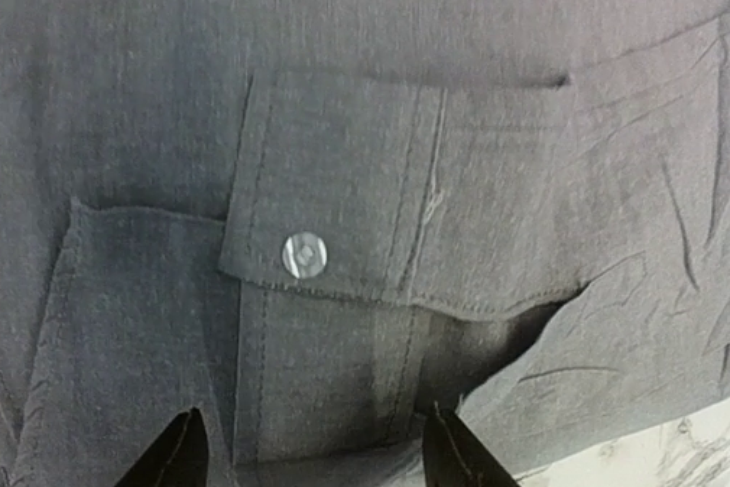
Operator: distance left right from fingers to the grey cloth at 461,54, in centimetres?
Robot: right: 4.5
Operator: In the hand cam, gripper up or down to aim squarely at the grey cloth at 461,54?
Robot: up
